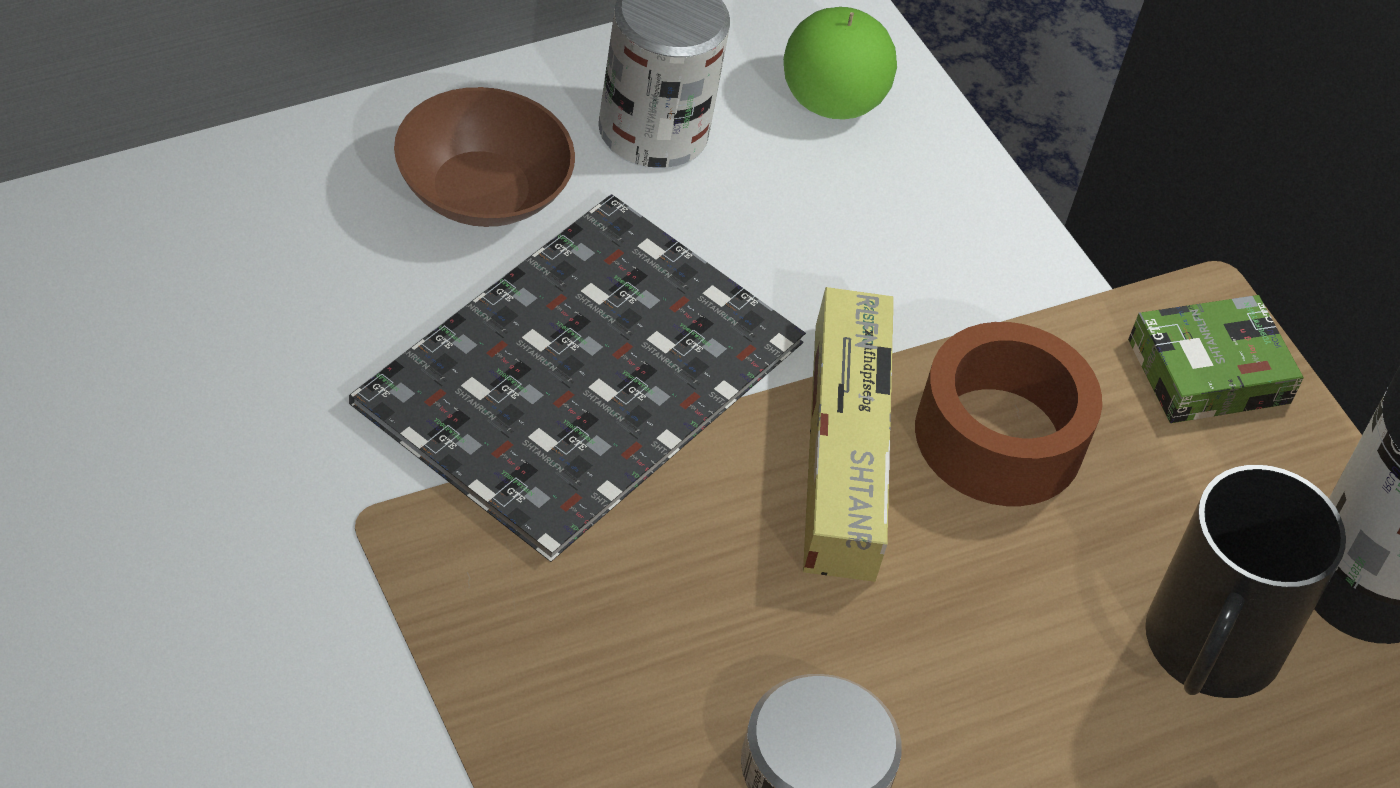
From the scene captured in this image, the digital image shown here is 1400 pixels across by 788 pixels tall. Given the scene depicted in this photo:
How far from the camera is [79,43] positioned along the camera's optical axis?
1.586 metres

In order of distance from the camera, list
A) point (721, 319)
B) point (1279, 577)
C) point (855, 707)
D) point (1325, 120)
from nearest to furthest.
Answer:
point (855, 707) < point (1279, 577) < point (721, 319) < point (1325, 120)

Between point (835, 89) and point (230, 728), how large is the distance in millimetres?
600

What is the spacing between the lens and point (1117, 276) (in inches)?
90.35

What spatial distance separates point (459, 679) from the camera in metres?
1.457

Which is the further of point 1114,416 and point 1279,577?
point 1114,416

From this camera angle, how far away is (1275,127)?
6.666ft

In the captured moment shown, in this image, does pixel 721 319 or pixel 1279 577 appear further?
pixel 721 319

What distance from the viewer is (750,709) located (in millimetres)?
1470

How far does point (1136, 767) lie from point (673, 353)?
1.239 feet

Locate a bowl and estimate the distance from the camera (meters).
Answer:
[484,155], 1.707 meters

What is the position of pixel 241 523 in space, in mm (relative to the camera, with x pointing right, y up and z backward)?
(-263, -74, -1505)

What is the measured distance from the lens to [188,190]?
1660 mm

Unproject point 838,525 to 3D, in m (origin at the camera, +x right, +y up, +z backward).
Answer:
(0.080, -0.076, -1.509)

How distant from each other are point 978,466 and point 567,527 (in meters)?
0.249

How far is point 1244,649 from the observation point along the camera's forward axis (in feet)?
4.849

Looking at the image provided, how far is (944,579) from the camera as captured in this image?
5.066ft

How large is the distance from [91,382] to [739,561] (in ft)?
1.309

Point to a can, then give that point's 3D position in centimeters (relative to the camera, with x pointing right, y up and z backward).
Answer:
[662, 79], at (-2.4, 19.9, -165.7)
